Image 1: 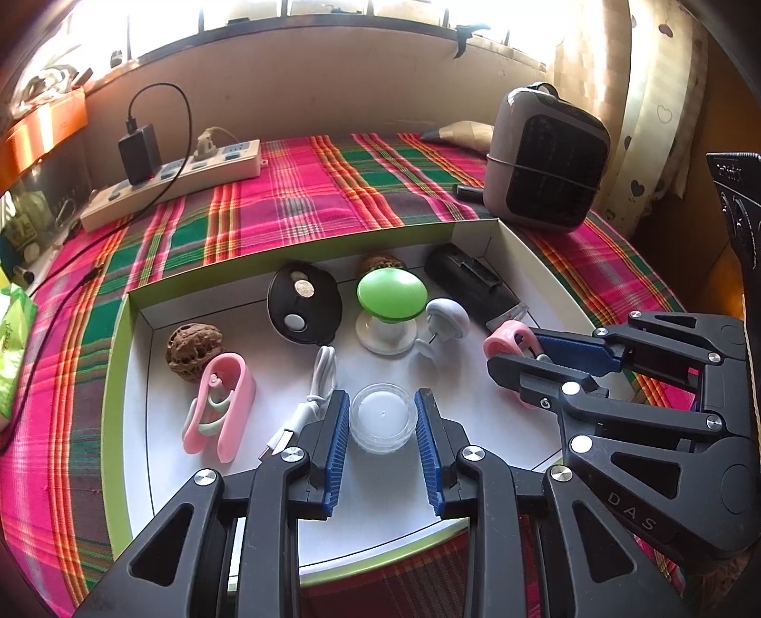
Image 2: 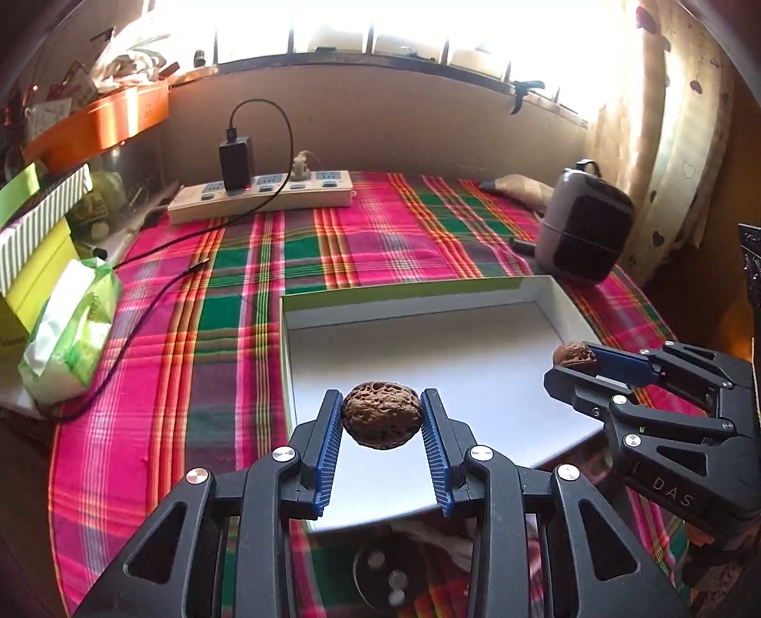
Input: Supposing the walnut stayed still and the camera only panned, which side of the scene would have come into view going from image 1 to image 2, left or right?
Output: Left.
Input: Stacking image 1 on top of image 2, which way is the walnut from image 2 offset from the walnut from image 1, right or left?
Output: Right.
